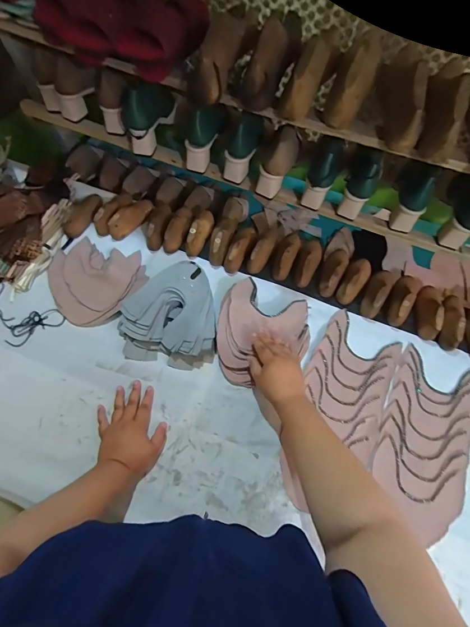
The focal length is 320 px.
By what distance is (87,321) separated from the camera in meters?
0.703

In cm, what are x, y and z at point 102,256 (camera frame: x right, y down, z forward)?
(-32.4, -14.1, 78.4)

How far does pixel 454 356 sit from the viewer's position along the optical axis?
70.8 centimetres

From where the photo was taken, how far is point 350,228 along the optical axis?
1.003m

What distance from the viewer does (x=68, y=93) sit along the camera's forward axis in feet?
2.522

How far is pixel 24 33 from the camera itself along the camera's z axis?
2.070 feet

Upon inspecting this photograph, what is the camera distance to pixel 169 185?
93.1 centimetres

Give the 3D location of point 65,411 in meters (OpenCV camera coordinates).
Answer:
(-0.335, 0.193, 0.633)

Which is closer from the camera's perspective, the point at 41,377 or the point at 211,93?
the point at 211,93

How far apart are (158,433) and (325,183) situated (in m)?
0.595

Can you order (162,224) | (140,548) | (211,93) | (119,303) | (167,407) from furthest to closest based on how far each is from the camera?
(162,224) > (119,303) > (167,407) > (211,93) > (140,548)

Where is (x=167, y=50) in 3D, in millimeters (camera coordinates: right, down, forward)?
(-114, -449, 548)

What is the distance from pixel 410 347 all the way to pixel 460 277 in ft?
1.402

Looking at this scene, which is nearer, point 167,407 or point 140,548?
point 140,548

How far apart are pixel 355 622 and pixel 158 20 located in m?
0.820

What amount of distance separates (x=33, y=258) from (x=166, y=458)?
0.535 m

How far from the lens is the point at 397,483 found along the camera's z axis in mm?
594

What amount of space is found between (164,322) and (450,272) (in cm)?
87.1

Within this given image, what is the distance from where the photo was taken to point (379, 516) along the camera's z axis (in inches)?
14.44

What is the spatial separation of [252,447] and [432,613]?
36.0 centimetres

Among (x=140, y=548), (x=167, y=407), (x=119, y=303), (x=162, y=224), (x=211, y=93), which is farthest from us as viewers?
(x=162, y=224)

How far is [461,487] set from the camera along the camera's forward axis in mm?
590

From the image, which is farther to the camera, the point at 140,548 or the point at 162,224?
the point at 162,224
